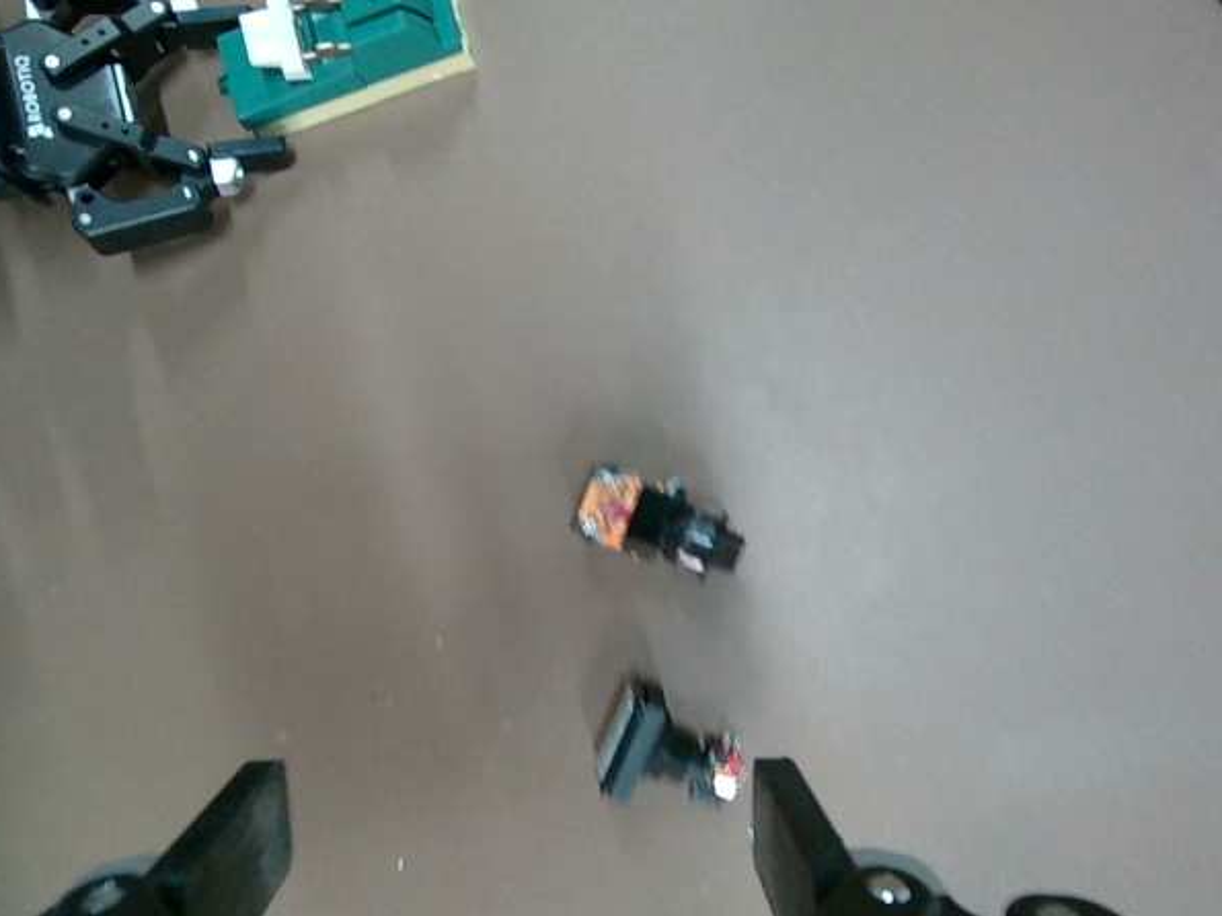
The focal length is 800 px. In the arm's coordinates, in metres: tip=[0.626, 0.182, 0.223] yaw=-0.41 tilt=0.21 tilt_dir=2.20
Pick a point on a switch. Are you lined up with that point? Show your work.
Switch: pixel (370, 42)
Spot straight below the gripper: (629, 610)
Error right in the image ≈ -0.113 m
Error up in the image ≈ 0.270 m
Image right, in the arm's axes = (cos(yaw), sin(yaw)) = (cos(-0.41), sin(-0.41)) = (0.917, -0.399)
Image up, in the arm's axes = (-sin(yaw), cos(yaw)) = (0.399, 0.917)
Move = error right · image right + error up · image up = -0.113 · (0.917, -0.399) + 0.270 · (0.399, 0.917) = (0.004, 0.293) m
New position = tip + move = (0.626, 0.182) + (0.004, 0.293) = (0.630, 0.475) m
Distance to move = √(0.004² + 0.293²) = 0.293 m
Lined up (within 0.02 m)? 0.293 ≥ 0.02, so no
